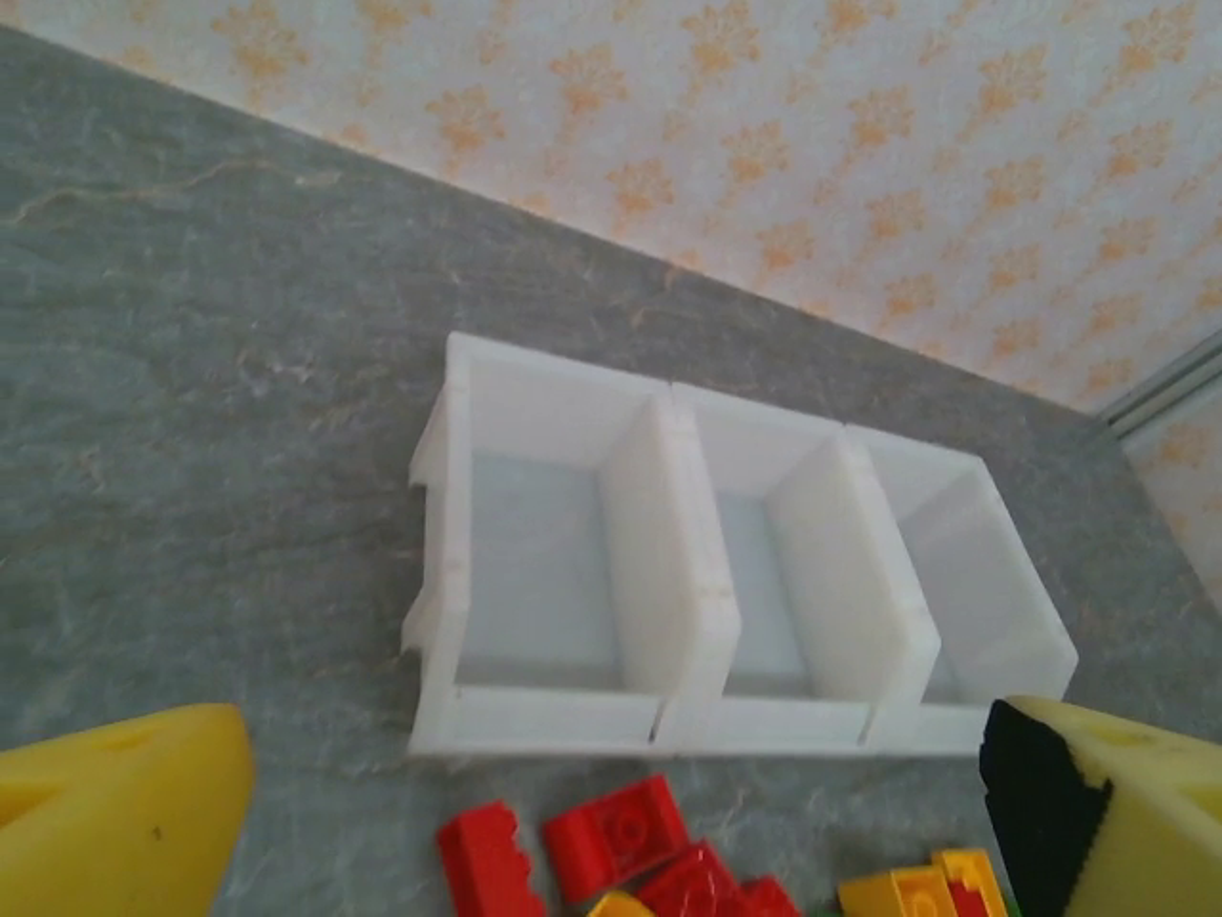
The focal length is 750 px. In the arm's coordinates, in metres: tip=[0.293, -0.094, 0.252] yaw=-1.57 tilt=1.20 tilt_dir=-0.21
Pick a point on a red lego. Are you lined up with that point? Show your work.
Red lego: at (485, 864)
Going straight down, the gripper lands: below the image
Offset right in the image ~ 0.055 m
Offset up in the image ~ 0.028 m
Image right, in the arm's axes = (cos(yaw), sin(yaw)) = (cos(-1.57), sin(-1.57)) = (0.001, -1.000)
Image up, in the arm's axes = (-sin(yaw), cos(yaw)) = (1.000, 0.001)
Move = offset right * image right + offset up * image up = 0.055 * (0.001, -1.000) + 0.028 * (1.000, 0.001) = (0.028, -0.055) m
New position = tip + move = (0.293, -0.094) + (0.028, -0.055) = (0.321, -0.149) m
Length of the move = sqrt(0.028**2 + (-0.055)**2) = 0.062 m
Lined up (within 0.02 m)? 0.062 >= 0.02, so no
